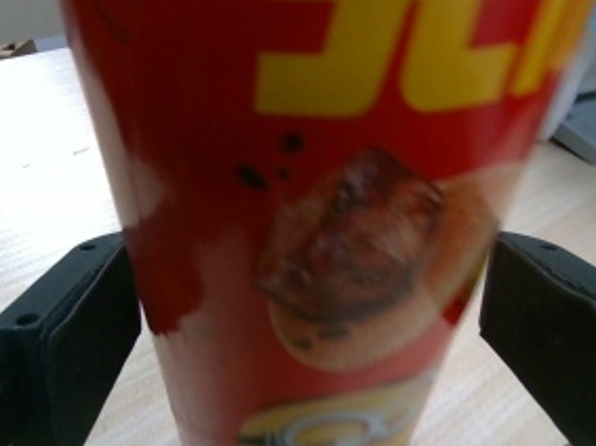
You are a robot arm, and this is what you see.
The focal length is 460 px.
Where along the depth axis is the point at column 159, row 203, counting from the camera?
approximately 4.6 centimeters
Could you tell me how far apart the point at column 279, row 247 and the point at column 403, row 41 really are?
approximately 2.1 centimeters
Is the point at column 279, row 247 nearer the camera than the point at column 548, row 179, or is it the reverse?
the point at column 279, row 247
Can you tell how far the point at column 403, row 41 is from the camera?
approximately 3.7 centimeters
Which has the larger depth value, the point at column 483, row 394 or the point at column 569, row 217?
the point at column 569, row 217
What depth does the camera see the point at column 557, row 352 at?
approximately 7.4 centimeters
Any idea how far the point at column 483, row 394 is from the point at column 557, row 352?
approximately 10.8 centimeters
